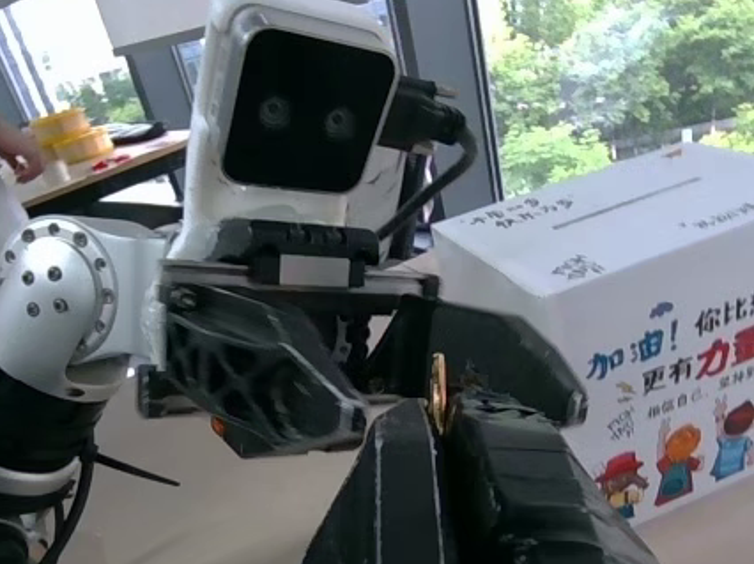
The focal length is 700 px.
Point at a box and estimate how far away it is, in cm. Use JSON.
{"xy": [684, 273], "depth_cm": 34.9}
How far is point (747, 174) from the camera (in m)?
0.40
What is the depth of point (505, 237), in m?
0.41
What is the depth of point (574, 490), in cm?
6.8
